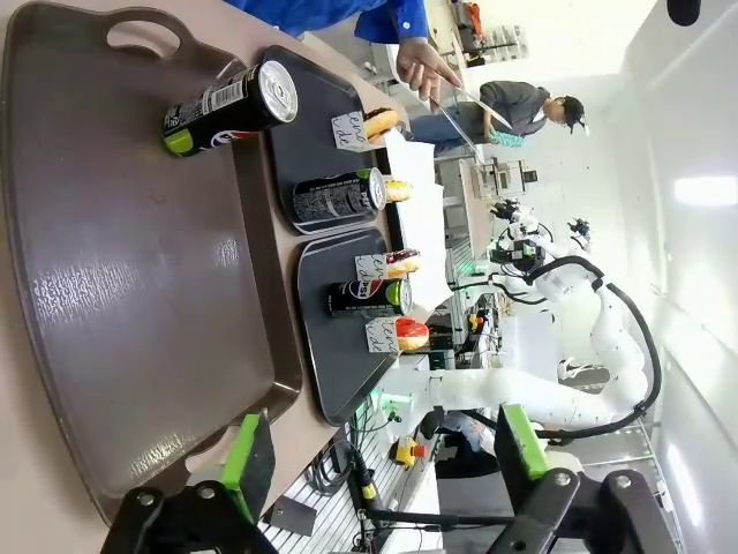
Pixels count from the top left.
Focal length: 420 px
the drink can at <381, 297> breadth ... 5 centimetres
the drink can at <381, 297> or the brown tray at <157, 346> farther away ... the drink can
